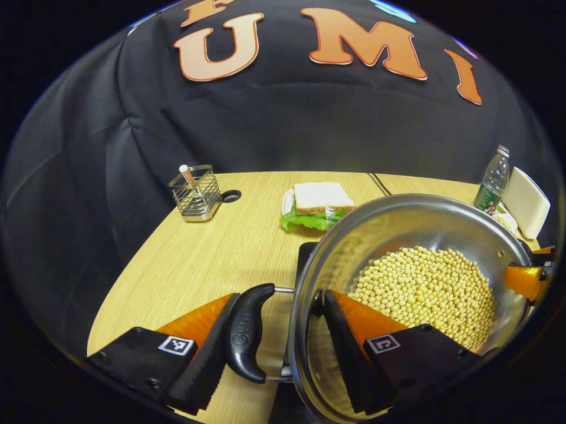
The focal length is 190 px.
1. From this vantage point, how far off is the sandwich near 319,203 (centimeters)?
32.8 cm
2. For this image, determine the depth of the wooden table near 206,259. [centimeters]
28.0 cm
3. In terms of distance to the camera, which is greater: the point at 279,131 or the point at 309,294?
The point at 279,131
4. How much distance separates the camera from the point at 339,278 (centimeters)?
16.8 cm
